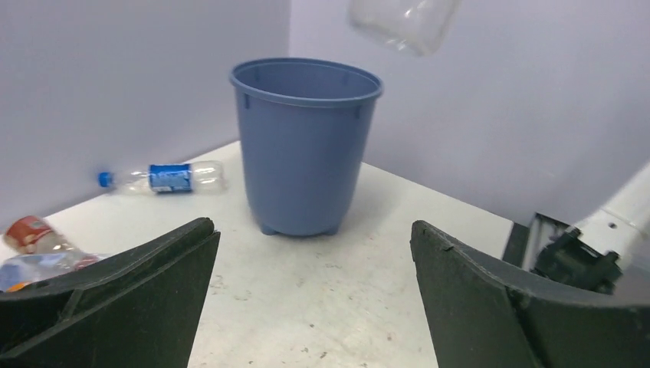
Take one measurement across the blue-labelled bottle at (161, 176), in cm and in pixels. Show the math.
Real size ≈ 5.5 cm
Edge pixels: (161, 165), (162, 193)
Apparent size = sqrt((162 - 161)^2 + (193 - 165)^2) = 28 px
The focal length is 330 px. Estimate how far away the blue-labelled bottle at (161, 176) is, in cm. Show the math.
Distance from the camera = focal length * real size / apparent size = 330 * 5.5 / 28 = 64.8 cm
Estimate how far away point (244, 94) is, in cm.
46.2
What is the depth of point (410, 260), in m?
0.59
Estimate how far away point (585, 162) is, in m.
0.65
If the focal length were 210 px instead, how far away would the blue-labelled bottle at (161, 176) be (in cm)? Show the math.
Distance from the camera = focal length * real size / apparent size = 210 * 5.5 / 28 = 41.2 cm
